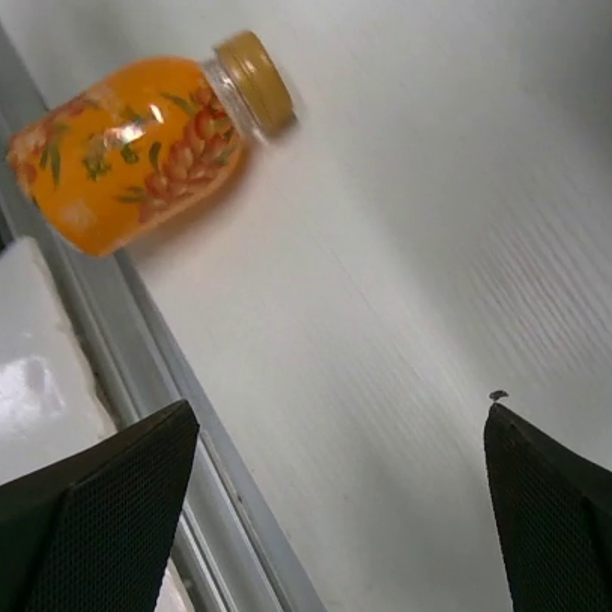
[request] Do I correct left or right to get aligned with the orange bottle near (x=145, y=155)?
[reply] left
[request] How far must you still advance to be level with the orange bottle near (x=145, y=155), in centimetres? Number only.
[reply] 13.0
